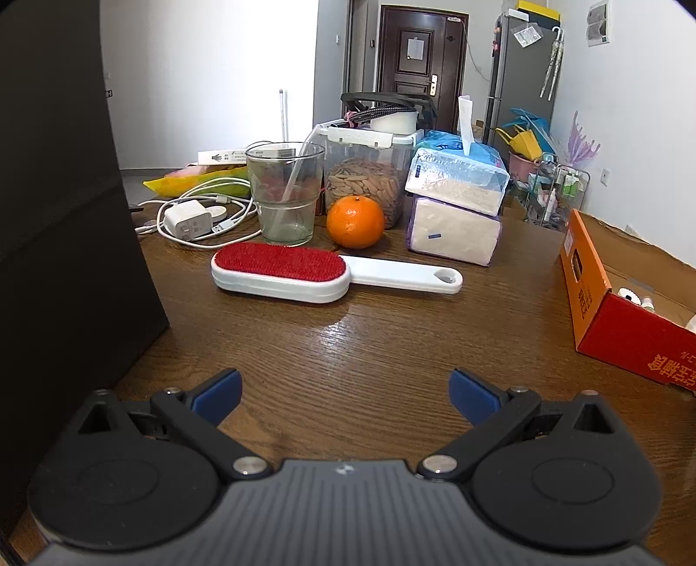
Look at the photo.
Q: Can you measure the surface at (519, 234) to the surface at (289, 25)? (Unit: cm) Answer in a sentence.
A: I'd say 257 centimetres.
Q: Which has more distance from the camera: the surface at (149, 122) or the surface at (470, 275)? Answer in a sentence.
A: The surface at (149, 122) is further.
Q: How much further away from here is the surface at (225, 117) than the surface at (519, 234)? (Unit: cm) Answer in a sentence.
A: It's 205 centimetres deeper.
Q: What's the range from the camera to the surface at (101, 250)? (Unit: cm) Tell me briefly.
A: Looks like 17 centimetres.
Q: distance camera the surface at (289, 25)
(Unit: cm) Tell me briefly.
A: Looks like 190 centimetres.
